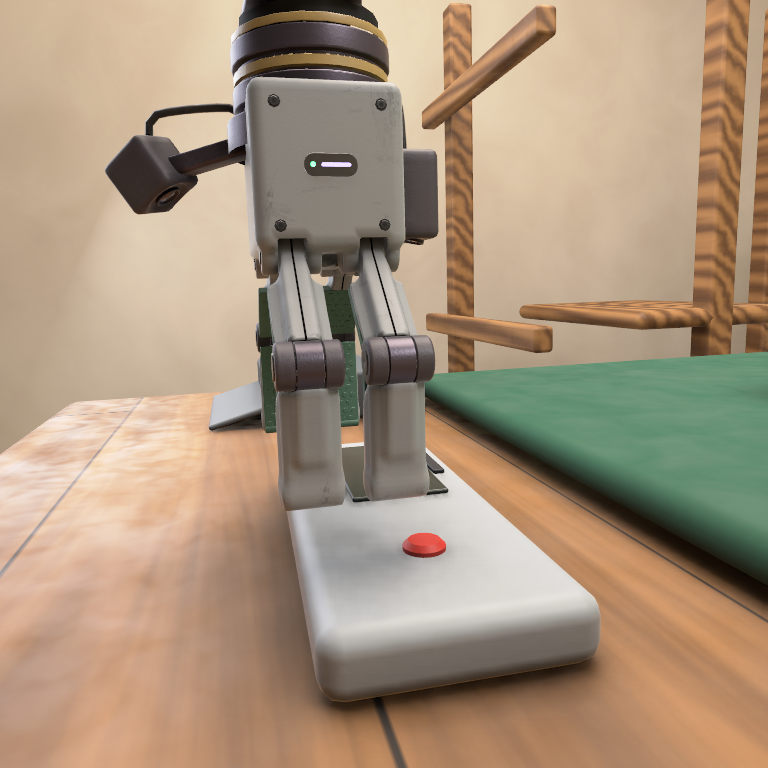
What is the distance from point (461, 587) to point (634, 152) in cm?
241.0

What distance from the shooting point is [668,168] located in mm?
2297

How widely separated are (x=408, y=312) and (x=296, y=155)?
0.068 m

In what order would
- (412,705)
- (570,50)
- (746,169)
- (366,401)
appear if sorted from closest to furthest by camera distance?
(412,705), (366,401), (570,50), (746,169)

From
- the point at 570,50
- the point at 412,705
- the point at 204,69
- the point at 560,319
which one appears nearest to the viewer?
the point at 412,705

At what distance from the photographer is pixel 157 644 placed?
21.6cm

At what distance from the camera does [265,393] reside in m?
0.326

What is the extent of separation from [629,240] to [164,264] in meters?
1.630

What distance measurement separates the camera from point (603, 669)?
194 mm

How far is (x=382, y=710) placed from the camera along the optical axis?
0.586 feet

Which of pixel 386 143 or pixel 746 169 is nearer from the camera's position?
pixel 386 143

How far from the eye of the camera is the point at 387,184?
0.752ft

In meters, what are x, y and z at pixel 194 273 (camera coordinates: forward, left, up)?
(1.960, 0.593, 0.346)

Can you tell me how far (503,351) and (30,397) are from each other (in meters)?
1.549

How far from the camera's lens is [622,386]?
1.767 feet

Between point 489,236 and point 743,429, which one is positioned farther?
point 489,236

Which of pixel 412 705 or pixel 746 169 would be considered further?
pixel 746 169

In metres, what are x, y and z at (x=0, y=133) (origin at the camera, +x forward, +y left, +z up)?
(1.782, 1.091, 0.713)

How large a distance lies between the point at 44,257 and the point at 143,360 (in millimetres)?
407

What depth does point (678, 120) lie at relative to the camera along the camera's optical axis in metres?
2.278

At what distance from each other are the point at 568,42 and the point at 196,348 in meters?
1.623

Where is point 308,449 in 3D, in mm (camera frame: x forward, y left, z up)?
(204, 25, -21)

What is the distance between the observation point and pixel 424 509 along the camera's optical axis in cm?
26.9
